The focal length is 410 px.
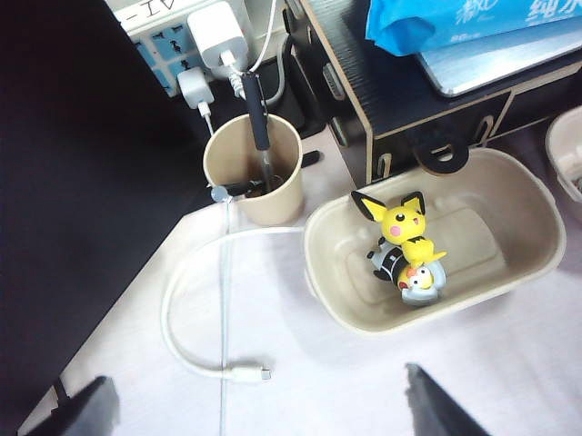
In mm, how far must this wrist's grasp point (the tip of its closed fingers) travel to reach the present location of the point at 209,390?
271

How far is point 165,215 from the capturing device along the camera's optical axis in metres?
0.334

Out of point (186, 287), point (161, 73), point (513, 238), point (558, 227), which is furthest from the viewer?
point (161, 73)

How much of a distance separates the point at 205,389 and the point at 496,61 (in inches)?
12.96

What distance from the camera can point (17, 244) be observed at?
0.224 meters

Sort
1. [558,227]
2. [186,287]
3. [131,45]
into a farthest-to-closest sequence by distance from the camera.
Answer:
[186,287] → [558,227] → [131,45]

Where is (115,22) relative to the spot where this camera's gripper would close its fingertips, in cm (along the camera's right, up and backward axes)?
(-8.3, 13.8, -11.6)

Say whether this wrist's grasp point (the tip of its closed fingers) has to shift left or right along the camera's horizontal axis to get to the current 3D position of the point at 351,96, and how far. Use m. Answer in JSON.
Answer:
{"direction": "right", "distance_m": 0.046}

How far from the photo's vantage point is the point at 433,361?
1.057ft

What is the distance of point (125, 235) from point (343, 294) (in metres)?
0.175

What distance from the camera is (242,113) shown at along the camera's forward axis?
44.2 cm

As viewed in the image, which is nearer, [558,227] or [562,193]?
[558,227]

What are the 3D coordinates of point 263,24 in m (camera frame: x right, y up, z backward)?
(-0.037, 0.206, -0.437)

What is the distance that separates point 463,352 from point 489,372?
2.2 centimetres

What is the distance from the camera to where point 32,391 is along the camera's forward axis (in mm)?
296

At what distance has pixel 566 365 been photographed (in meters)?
0.308

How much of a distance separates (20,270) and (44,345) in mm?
77

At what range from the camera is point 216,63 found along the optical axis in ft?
1.265

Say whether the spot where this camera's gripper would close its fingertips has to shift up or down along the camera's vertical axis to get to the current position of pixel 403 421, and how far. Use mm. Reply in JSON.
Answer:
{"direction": "down", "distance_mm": 113}

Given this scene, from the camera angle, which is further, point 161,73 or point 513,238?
point 161,73

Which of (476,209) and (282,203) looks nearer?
(282,203)

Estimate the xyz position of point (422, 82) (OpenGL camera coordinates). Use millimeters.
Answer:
(86, 95, -288)

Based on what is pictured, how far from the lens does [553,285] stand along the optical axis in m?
0.331

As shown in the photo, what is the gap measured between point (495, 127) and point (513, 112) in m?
0.017

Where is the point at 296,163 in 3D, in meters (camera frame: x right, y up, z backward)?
(-0.001, 0.044, -0.324)

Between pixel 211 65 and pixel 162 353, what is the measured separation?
263 mm

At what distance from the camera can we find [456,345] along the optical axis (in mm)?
324
